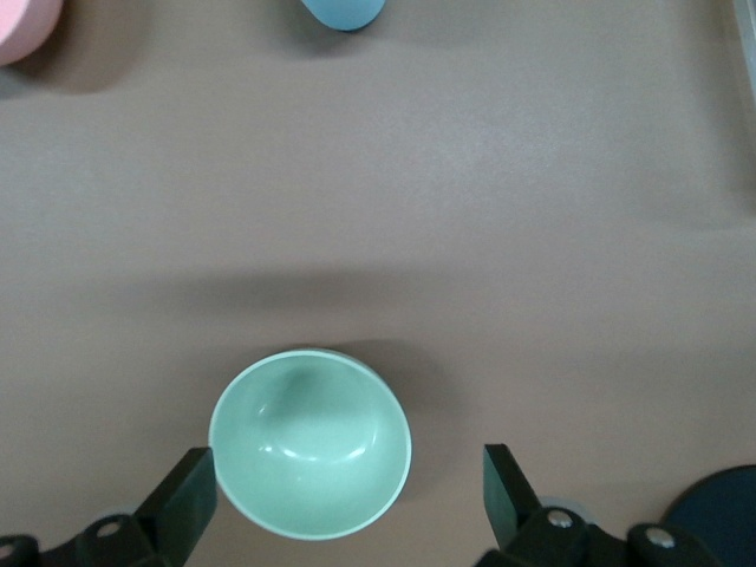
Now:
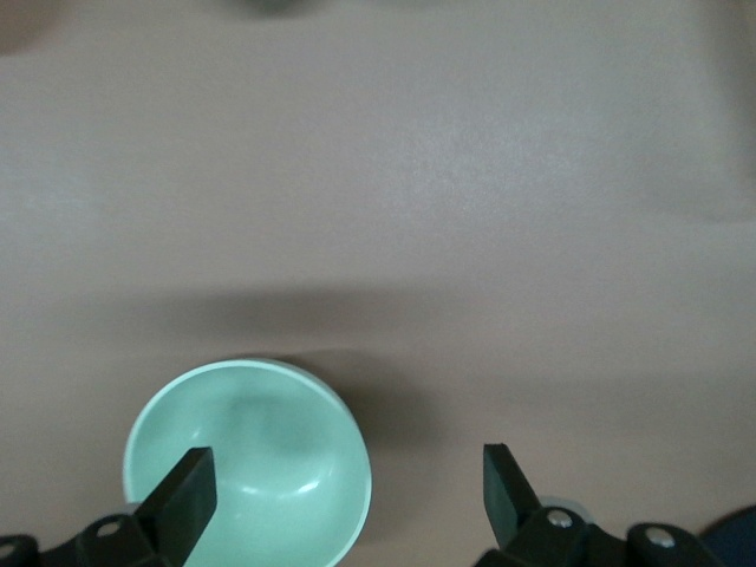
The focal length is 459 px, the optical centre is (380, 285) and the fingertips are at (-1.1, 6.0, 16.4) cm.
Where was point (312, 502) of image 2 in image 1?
[359, 466]
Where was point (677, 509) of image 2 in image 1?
[664, 472]
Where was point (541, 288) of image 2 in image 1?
[550, 284]
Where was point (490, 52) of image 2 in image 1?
[508, 85]
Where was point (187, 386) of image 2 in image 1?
[257, 371]
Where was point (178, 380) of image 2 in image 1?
[250, 369]
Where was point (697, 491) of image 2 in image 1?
[681, 456]
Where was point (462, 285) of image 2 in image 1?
[482, 279]
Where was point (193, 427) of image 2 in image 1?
[260, 404]
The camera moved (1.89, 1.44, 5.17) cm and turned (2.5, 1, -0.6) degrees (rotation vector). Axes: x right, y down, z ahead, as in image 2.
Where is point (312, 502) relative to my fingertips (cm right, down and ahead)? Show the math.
Same point in image 1: (359, 466)
Lens distortion: small
With the camera's turn undone = (359, 466) rotated by (-2.5, -1, 0.6) degrees = (348, 489)
Parallax in x = 348 − 312 = 36 px
Pixels from centre = 348 − 380 = -32 px
Depth = (focal length × move right − pixels from centre × move ahead) / parallax = (459 × 1.89 − (-32) × 5.17) / 36 = (867.51 − (-165.44)) / 36 = 1032.95 / 36 = 28.7 cm
Right of the camera ≈ -4.3 cm
Down from the camera ≈ 13.7 cm
Offset = (right, down, depth) − fingertips = (-4.3, 13.7, 28.7) − (-1.1, 6.0, 16.4) = (-3.2, 7.7, 12.3) cm
Is that point where the fingertips would close? no
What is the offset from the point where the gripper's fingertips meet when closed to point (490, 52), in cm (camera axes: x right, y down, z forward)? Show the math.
Same point in image 1: (508, 85)
Lens distortion: small
With the camera's turn undone = (508, 85) rotated by (-2.5, -1, 0.6) degrees = (499, 111)
Parallax in y = 111 − 52 = 59 px
Pixels from centre = 111 − 285 = -174 px
Depth = (focal length × move down − pixels from centre × move ahead) / parallax = (459 × 1.44 − (-174) × 5.17) / 59 = (660.96 − (-899.58)) / 59 = 1560.54 / 59 = 26.4 cm
Right of the camera = (x − centre x) × depth / focal length = (490 − 380) × 26.4 / 459 = 6.3 cm
Down from the camera = (y − centre y) × depth / focal length = (52 − 285) × 26.4 / 459 = -13.4 cm
Offset = (right, down, depth) − fingertips = (6.3, -13.4, 26.4) − (-1.1, 6.0, 16.4) = (7.4, -19.4, 10.0) cm
Is that point where the fingertips would close? no
